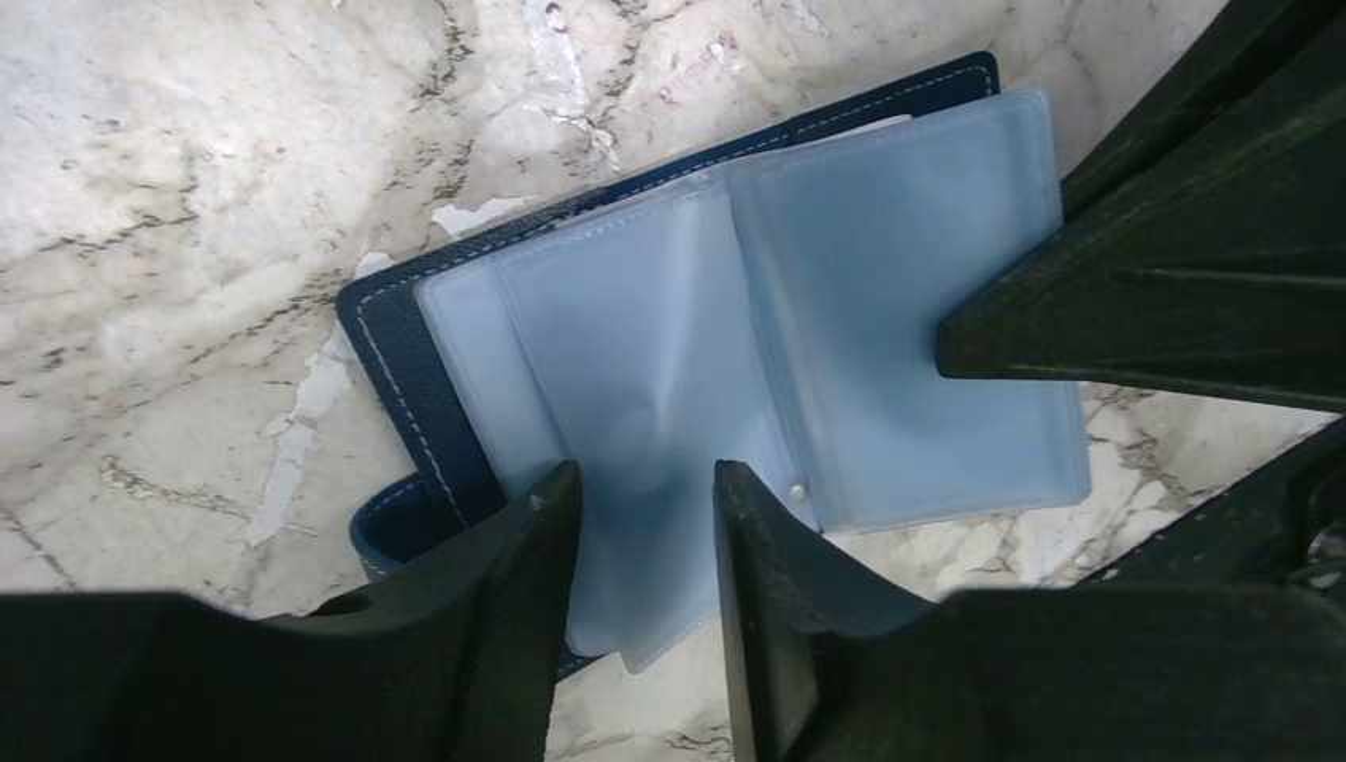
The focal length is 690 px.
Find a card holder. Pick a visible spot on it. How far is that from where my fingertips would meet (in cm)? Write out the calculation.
Where the fingertips would meet: pixel (645, 475), depth ≈ 14.9 cm
Card holder: pixel (699, 332), depth ≈ 15.0 cm
Ahead = object depth − fingertip depth = 15.0 − 14.9 = 0.1 cm
Right of the fingertips ≈ 1.2 cm
Down from the fingertips ≈ -3.1 cm
Straight-line distance = √(ahead² + right² + down²) = √(0.1² + 1.2² + (-3.1)²) = 3.3 cm
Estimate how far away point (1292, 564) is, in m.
0.283
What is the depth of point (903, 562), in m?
0.204
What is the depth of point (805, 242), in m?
0.146
